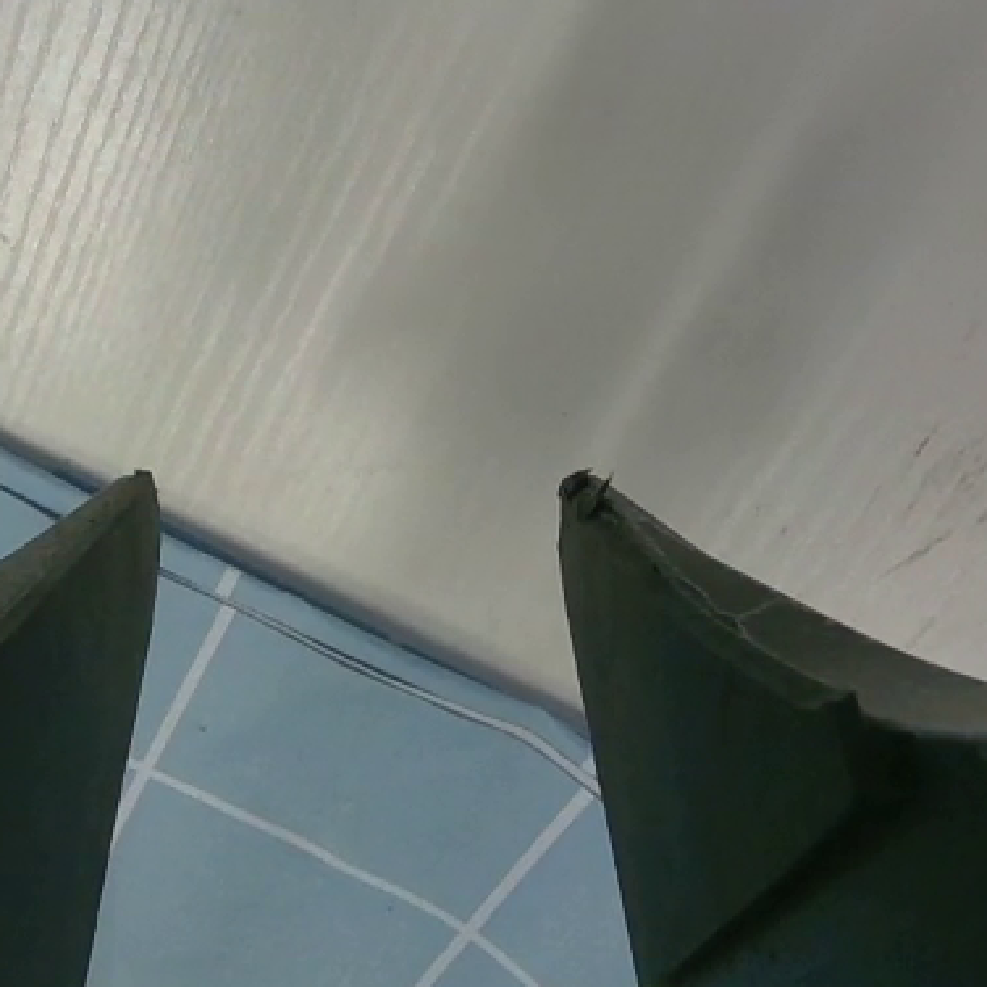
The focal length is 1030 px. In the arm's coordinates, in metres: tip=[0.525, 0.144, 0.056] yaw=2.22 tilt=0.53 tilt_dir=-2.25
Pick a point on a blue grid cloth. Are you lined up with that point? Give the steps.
Blue grid cloth: pixel (355, 822)
Where the gripper would land: (387, 387)
Error right in the image ≈ -0.005 m
Error up in the image ≈ -0.104 m
Image right, in the arm's axes = (cos(yaw), sin(yaw)) = (cos(2.22), sin(2.22)) = (-0.605, 0.797)
Image up, in the arm's axes = (-sin(yaw), cos(yaw)) = (-0.797, -0.605)
Move = error right * image right + error up * image up = -0.005 * (-0.605, 0.797) + (-0.104) * (-0.797, -0.605) = (0.086, 0.059) m
Target = tip + move = (0.525, 0.144) + (0.086, 0.059) = (0.611, 0.203) m
Length of the move = sqrt(0.086^2 + 0.059^2) = 0.104 m
Lined up (within 0.02 m)? 0.104 >= 0.02, so no
